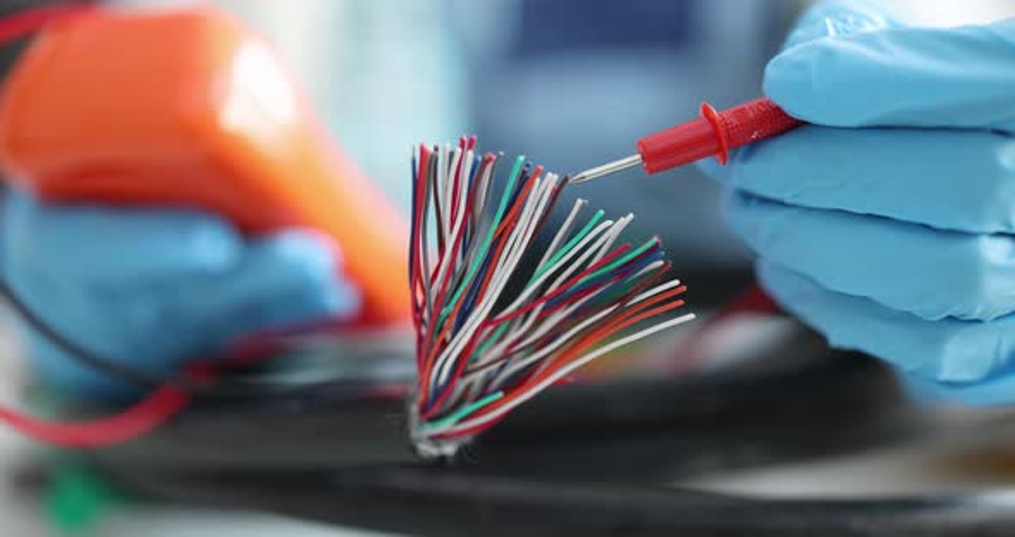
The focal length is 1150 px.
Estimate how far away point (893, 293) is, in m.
0.293
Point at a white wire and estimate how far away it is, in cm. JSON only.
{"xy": [558, 376], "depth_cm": 30.0}
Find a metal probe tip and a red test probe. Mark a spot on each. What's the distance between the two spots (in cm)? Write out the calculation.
Metal probe tip: at (608, 169), depth: about 27.7 cm
Red test probe: at (702, 138), depth: about 28.4 cm
Difference in the image plane: about 2.5 cm
Depth difference = 28.4 - 27.7 = 0.7 cm
Total distance = sqrt(difference in the image plane^2 + depth difference^2) = sqrt(2.5^2 + 0.7^2) = 2.6 cm
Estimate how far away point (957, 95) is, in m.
0.279
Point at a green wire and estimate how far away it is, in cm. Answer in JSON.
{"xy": [485, 243], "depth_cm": 28.7}
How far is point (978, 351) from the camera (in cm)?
30.9
